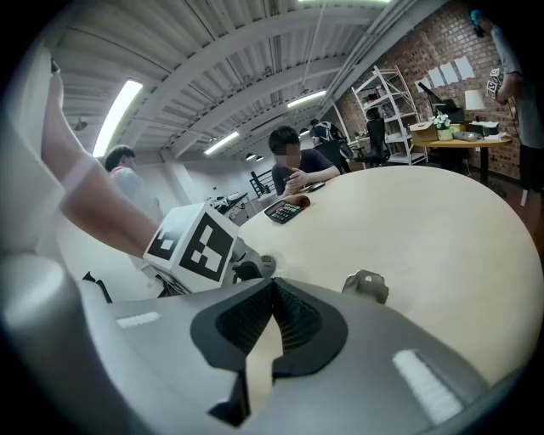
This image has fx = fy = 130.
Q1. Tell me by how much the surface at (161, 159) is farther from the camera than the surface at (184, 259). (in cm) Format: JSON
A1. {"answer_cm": 258.7}

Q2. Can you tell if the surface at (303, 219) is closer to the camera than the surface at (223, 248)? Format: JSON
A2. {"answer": false}

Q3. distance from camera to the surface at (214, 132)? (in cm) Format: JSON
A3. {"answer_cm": 344.7}

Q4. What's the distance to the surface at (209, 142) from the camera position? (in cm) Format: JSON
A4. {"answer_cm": 384.6}

